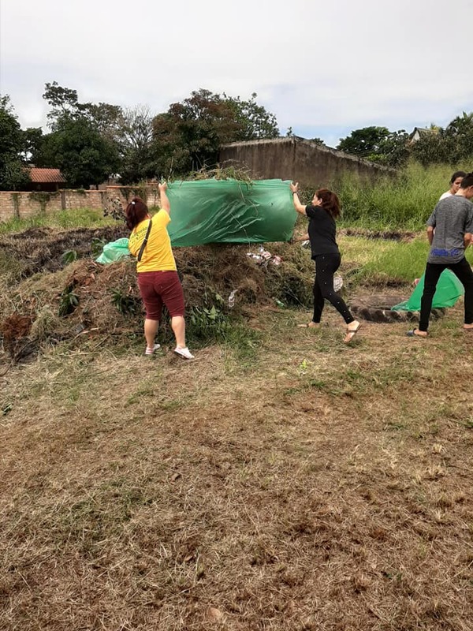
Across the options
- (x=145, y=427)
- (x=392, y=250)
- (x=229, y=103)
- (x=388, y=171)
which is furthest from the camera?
(x=229, y=103)

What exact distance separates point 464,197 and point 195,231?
98.9 inches

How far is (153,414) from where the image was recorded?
2980mm

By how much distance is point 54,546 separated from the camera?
6.24ft

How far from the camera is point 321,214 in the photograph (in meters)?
4.10

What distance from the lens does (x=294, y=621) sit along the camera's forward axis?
155 cm

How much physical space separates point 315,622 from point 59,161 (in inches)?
1105

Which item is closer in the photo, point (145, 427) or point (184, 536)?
point (184, 536)

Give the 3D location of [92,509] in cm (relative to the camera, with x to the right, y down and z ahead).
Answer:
(-68, 92, 209)

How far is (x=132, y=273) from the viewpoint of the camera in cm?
473

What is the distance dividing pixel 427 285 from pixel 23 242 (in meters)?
8.07

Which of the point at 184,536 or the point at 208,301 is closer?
the point at 184,536

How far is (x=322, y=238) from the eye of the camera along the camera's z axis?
4.10 m

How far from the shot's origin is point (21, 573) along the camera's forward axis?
1.78 m

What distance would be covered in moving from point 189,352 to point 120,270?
140 cm

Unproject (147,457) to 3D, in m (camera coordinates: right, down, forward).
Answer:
(-0.50, 0.80, 2.49)

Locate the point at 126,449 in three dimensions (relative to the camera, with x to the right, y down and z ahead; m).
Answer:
(-0.65, 0.79, 2.58)

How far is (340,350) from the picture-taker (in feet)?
13.2

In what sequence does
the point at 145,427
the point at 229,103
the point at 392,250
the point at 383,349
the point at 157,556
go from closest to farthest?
the point at 157,556 → the point at 145,427 → the point at 383,349 → the point at 392,250 → the point at 229,103

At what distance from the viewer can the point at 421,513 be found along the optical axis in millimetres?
2020

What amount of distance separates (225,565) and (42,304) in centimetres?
390

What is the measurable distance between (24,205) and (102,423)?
14.6 m

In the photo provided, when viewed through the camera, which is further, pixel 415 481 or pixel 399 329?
pixel 399 329
